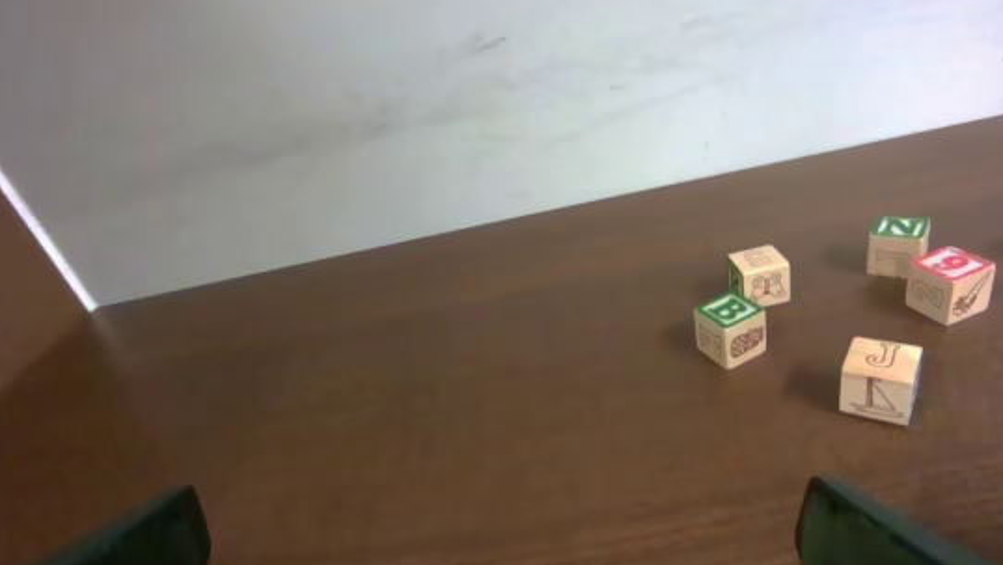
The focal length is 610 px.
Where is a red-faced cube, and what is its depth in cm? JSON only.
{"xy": [949, 282], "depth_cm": 33.5}
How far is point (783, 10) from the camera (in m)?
0.52
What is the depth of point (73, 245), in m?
0.66
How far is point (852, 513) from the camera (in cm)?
8.1
